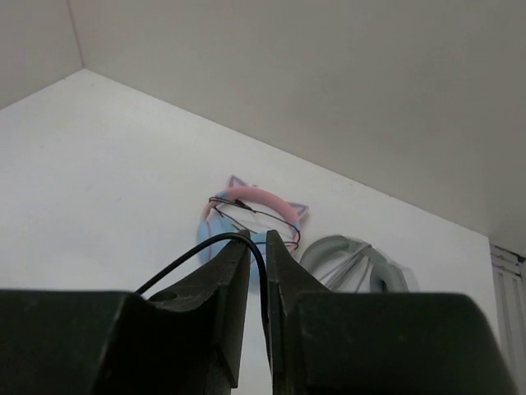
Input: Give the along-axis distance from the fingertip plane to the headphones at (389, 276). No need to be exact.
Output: 15 centimeters forward.
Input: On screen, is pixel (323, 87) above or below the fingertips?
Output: In the image, pixel (323, 87) is above the fingertips.
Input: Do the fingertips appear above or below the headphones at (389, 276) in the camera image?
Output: In the camera image, the fingertips are above the headphones at (389, 276).
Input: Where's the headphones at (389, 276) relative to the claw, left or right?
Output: Right, no doubt.
